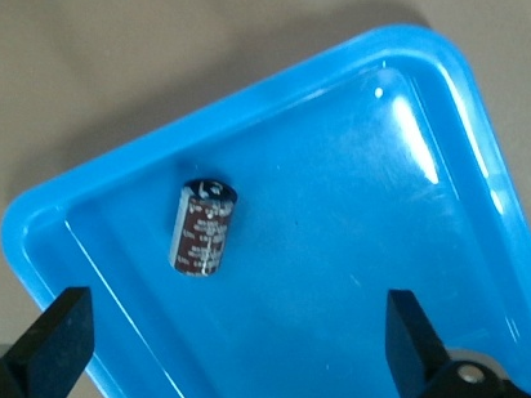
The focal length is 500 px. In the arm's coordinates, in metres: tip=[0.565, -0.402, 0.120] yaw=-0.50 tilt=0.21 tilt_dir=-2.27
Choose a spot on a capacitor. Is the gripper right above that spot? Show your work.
Capacitor: pixel (202, 227)
Going straight down, the gripper lands at: (261, 175)
Gap right in the image ≈ -0.028 m
Gap up in the image ≈ -0.018 m
Image right, in the arm's axes = (cos(yaw), sin(yaw)) = (cos(-0.50), sin(-0.50)) = (0.878, -0.479)
Image up, in the arm's axes = (-sin(yaw), cos(yaw)) = (0.479, 0.878)
Move = gap right × image right + gap up × image up = -0.028 × (0.878, -0.479) + (-0.018) × (0.479, 0.878) = (-0.033, -0.002) m
Target = tip + move = (0.565, -0.402) + (-0.033, -0.002) = (0.532, -0.404) m
Length of the move = √((-0.033)² + (-0.002)²) = 0.033 m
Lined up (within 0.02 m)? 0.033 ≥ 0.02, so no
